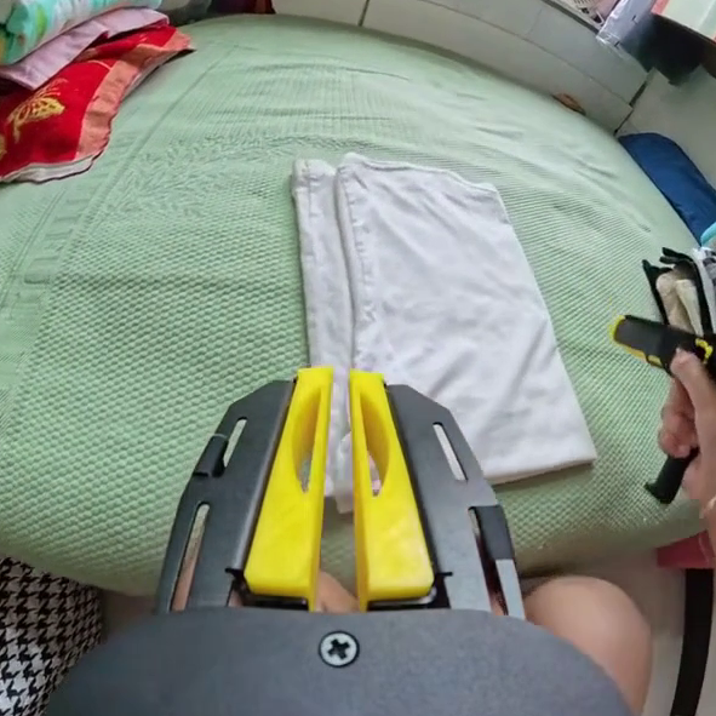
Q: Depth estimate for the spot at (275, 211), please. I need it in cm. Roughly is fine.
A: 32 cm from the camera.
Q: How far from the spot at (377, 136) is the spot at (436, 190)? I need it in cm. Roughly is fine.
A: Around 14 cm, point to point.
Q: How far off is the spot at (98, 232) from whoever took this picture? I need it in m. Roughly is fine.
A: Somewhere near 0.27 m.
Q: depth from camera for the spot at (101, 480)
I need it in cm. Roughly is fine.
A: I'd estimate 19 cm.
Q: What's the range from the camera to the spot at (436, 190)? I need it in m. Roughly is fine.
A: Its depth is about 0.39 m.
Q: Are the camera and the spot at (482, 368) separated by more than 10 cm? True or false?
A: True.
